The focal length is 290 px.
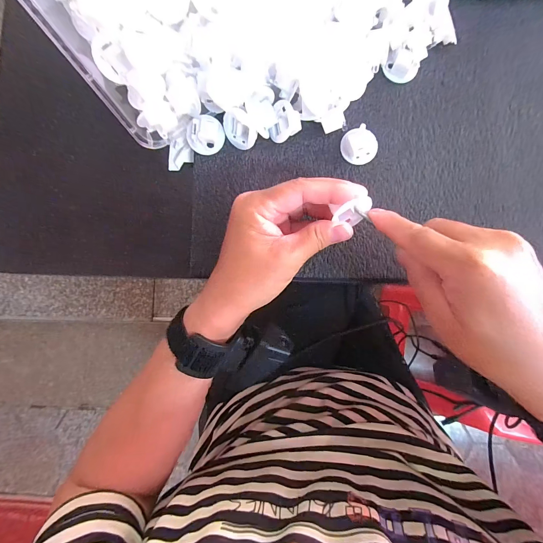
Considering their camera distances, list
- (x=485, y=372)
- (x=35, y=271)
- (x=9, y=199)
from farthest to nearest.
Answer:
(x=35, y=271) → (x=9, y=199) → (x=485, y=372)

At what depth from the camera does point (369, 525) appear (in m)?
0.189

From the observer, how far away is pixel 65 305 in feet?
3.466

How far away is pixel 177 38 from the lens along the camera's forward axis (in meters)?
0.243

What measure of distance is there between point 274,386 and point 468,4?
458mm

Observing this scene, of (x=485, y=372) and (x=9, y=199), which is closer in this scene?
(x=485, y=372)

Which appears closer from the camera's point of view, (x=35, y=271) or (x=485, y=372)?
(x=485, y=372)

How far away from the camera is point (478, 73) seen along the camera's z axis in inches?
10.67

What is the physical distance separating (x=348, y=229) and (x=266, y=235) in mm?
60

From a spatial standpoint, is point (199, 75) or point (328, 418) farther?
point (328, 418)

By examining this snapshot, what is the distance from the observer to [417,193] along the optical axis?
26.2 centimetres

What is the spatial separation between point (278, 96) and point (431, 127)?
144 millimetres

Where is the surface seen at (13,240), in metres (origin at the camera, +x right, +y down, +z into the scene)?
(-0.275, -0.033, 0.320)

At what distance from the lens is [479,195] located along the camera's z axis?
257 millimetres

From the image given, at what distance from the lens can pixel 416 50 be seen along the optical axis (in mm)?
260

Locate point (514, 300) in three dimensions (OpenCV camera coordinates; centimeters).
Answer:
(13.1, 1.6, 15.1)

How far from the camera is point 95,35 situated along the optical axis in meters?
0.221

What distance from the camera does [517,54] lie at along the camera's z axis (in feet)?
0.902

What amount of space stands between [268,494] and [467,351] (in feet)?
0.579

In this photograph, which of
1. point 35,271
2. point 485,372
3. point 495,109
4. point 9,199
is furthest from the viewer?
point 35,271

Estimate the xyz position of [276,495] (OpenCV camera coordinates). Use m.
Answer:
(0.004, 0.171, 0.215)

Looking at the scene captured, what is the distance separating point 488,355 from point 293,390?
0.227m

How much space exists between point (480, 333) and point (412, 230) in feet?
0.239
